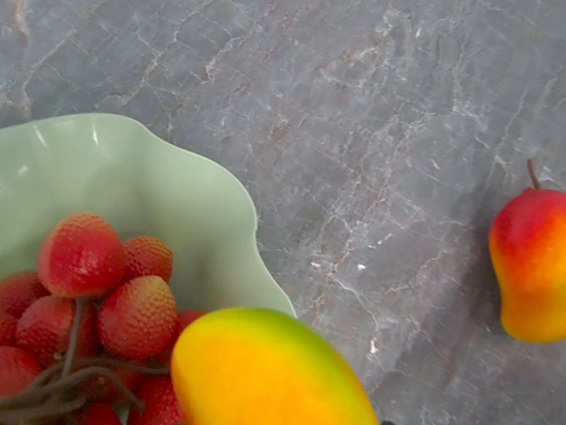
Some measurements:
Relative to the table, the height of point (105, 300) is 6.6 cm.
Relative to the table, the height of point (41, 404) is 9.6 cm.
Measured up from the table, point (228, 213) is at 4.5 cm.
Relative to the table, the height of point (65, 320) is 7.1 cm.
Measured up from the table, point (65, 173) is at 4.3 cm.
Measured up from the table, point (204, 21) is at 0.0 cm.
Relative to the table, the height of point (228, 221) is 4.3 cm.
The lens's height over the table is 22.9 cm.
